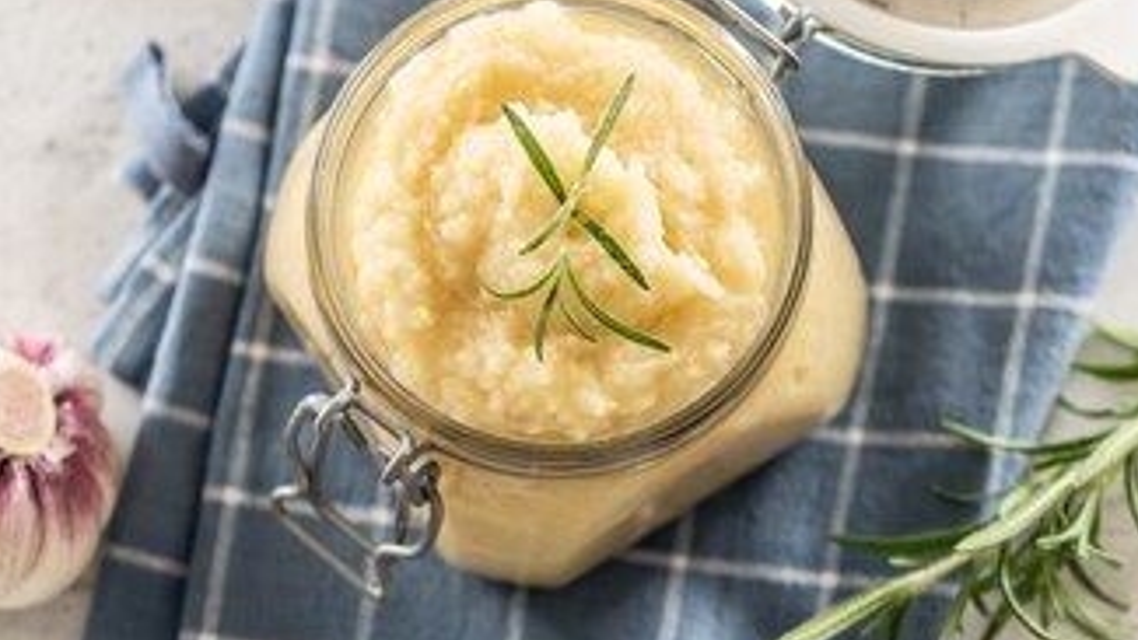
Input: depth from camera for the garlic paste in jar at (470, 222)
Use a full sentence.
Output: The distance between the camera and the garlic paste in jar at (470, 222) comes out to 623 millimetres.
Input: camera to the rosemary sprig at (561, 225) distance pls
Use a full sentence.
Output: In this image, the depth of the rosemary sprig at (561, 225) is roughly 609 millimetres.
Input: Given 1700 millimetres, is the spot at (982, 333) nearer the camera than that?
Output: yep
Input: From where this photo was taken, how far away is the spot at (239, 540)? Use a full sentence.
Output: The spot at (239, 540) appears at a camera distance of 707 millimetres.
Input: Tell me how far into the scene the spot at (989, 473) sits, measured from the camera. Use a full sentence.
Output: The spot at (989, 473) lies at roughly 699 millimetres from the camera.
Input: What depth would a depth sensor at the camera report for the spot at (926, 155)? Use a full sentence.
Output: The spot at (926, 155) has a depth from the camera of 709 millimetres.
